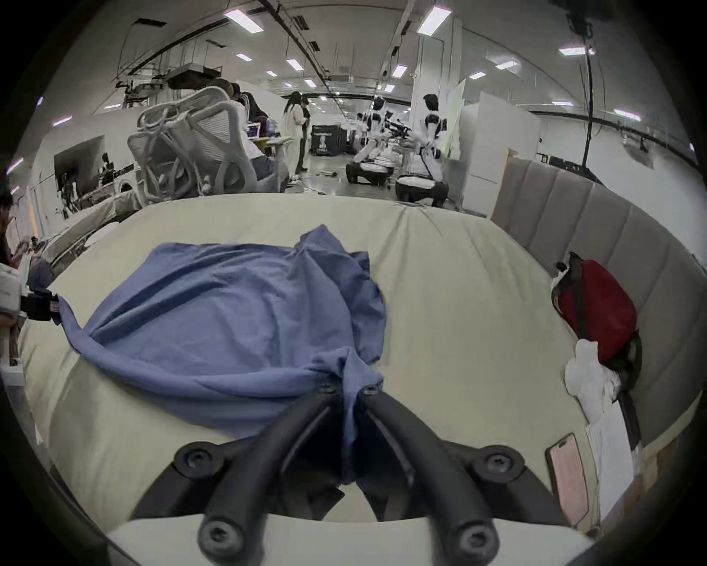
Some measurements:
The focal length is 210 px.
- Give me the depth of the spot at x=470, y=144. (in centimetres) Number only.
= 215.5
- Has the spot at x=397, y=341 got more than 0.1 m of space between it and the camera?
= yes
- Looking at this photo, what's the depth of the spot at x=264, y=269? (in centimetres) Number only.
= 37.4
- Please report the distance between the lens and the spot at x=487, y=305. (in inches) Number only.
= 14.1
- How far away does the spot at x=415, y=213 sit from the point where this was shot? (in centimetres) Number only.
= 75.7
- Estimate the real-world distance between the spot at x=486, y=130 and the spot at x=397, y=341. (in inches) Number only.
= 119.4
